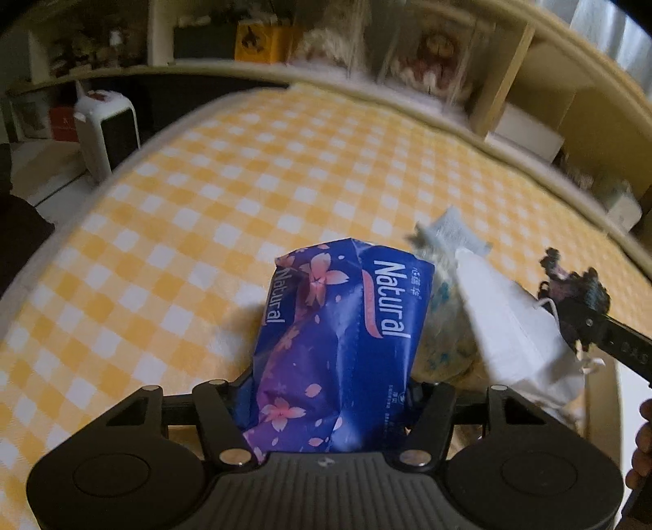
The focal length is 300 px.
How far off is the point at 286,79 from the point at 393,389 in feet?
1.837

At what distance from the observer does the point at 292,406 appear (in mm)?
104

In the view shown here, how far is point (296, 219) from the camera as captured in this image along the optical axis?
0.861ft

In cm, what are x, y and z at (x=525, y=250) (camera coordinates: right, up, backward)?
(25.9, 6.1, -32.7)

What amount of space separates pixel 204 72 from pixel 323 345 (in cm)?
64.3

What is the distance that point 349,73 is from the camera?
0.468 meters

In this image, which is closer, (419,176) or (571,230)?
(419,176)

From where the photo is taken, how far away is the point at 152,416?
0.072 metres

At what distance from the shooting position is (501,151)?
432 millimetres

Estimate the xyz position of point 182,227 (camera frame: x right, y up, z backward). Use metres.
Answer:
(-0.118, 0.058, -0.228)

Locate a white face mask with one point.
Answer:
(518,326)

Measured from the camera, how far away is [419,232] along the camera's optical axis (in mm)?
280

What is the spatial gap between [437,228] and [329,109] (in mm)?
265

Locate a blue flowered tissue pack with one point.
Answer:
(342, 326)

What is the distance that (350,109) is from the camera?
0.414m

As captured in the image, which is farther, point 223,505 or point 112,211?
point 112,211

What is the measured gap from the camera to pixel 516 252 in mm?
319

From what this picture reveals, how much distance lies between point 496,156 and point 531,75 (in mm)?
254

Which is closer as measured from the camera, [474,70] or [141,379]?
[141,379]
